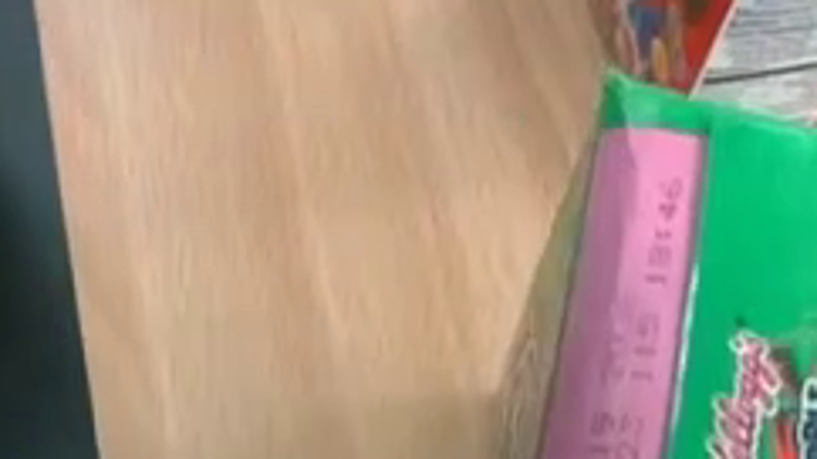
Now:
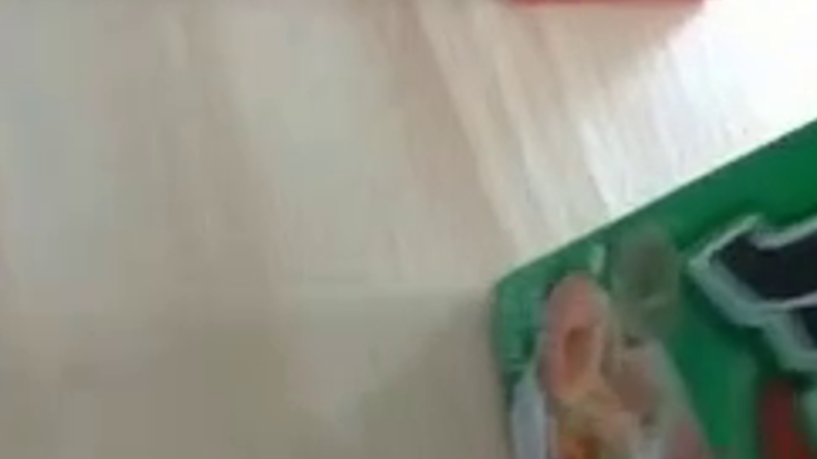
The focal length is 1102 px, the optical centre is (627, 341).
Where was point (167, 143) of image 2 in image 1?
[422, 288]
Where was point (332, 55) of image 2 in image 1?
[524, 223]
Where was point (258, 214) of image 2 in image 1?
[477, 327]
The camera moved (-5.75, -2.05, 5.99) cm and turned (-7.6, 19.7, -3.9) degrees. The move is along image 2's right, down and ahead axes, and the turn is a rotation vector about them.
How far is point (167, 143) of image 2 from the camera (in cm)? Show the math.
In image 1: (422, 288)
Lens distortion: small
Corrected for the turn = (422, 288) rotated by (7.6, -19.7, 3.9) degrees = (-13, 90)
Shift in x = -13 - 167 = -180 px
Pixels from centre = -13 - 627 = -640 px
Depth = (focal length * move right - pixels from centre * move ahead) / shift = (1102 * (-5.75) - (-640) * 5.99) / (-180) = (-6336.5 - (-3833.6)) / (-180) = -2502.9 / (-180) = 13.9 cm
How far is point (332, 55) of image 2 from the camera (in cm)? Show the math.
In image 1: (524, 223)
Lens distortion: small
Corrected for the turn = (524, 223) rotated by (7.6, -19.7, 3.9) degrees = (119, 29)
Shift in x = 119 - 332 = -213 px
Pixels from centre = 119 - 627 = -508 px
Depth = (focal length * move right - pixels from centre * move ahead) / shift = (1102 * (-5.75) - (-508) * 5.99) / (-213) = (-6336.5 - (-3042.92)) / (-213) = -3293.58 / (-213) = 15.5 cm
